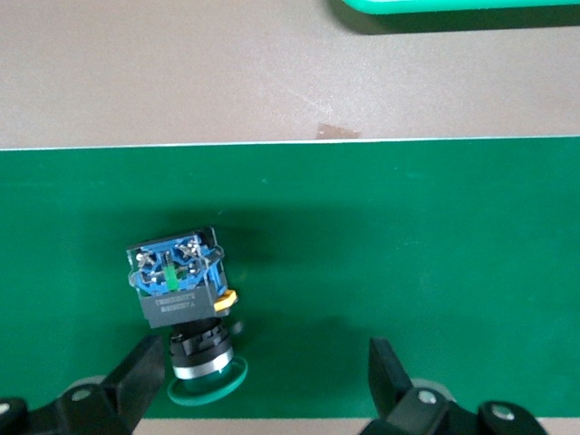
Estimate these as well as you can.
To aim at the round green cap at (210, 388), where should the TCP go, across and up or down?
Answer: Left 28mm / down 21mm.
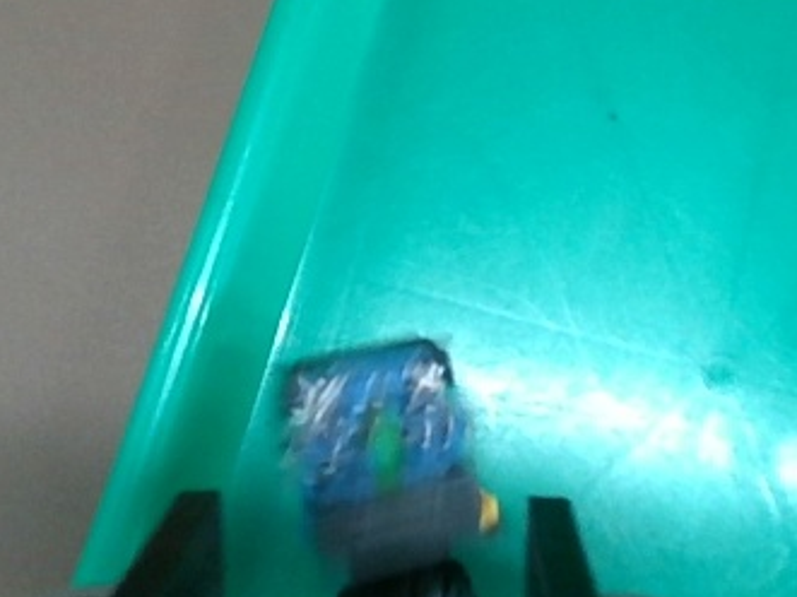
To aim at the blurred button at (369, 436), where should the TCP go, across and up or down?
Answer: Left 3mm / up 12mm.
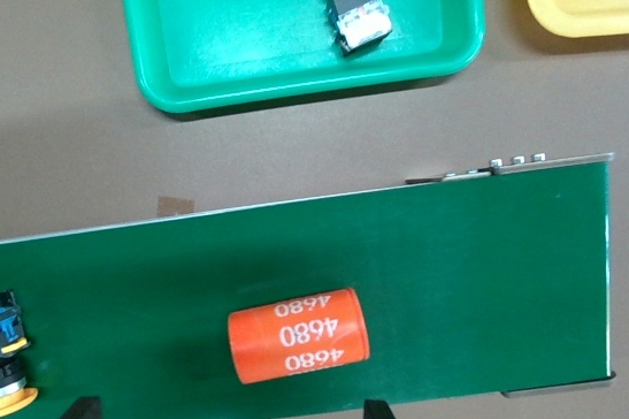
To aim at the green belt, where should the TCP go, across and up or down?
Answer: Right 148mm / up 22mm.
